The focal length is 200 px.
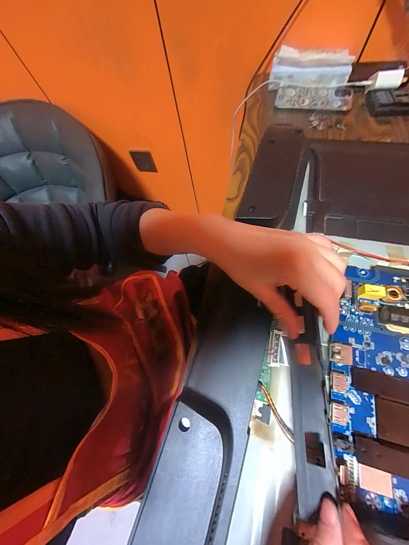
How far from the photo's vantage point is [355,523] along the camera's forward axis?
0.404 feet

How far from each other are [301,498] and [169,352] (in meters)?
0.28

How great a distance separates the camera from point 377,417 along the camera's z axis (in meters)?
0.17

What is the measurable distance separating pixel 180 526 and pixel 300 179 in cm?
38.4

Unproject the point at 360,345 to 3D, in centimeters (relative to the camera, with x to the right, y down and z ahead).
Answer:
(15.2, 7.1, 19.7)

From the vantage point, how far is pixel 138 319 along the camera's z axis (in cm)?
38.6

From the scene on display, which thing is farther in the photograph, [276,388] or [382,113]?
[382,113]

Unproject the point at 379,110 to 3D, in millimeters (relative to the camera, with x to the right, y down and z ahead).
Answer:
(311, -288, 359)

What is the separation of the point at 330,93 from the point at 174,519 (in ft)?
2.08

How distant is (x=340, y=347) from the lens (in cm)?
19.1

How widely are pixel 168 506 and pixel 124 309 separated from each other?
1.045 feet

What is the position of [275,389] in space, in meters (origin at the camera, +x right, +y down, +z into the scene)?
(0.072, 0.119, 0.206)

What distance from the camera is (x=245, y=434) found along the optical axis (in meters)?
0.19

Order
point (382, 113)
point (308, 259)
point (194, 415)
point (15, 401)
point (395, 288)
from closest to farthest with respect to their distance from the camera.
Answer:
point (308, 259), point (194, 415), point (395, 288), point (15, 401), point (382, 113)

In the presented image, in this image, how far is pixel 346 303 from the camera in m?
0.21

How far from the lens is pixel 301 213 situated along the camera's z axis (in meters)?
0.28

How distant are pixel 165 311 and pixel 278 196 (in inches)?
10.64

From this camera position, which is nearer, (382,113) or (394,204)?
(394,204)

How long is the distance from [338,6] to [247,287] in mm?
536

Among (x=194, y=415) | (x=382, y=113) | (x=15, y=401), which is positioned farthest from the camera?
(x=382, y=113)

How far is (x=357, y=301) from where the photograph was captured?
0.21 meters

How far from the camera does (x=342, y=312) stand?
211mm
